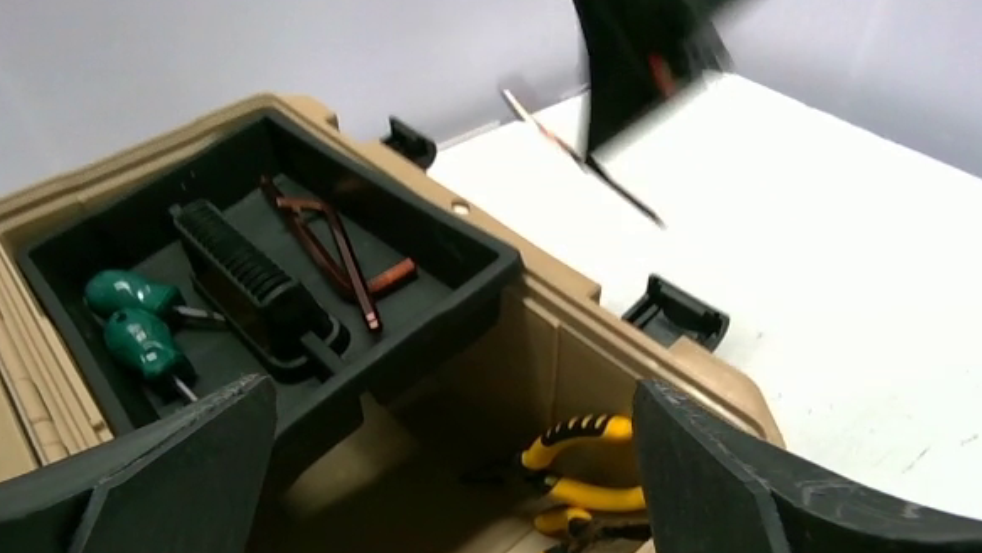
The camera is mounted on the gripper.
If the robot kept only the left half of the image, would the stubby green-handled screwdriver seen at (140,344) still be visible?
yes
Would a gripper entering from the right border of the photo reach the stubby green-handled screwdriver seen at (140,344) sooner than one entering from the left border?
no
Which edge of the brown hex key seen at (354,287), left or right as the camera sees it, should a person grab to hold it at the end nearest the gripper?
right
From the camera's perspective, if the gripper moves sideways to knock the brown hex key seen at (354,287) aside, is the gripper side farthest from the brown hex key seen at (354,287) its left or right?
right
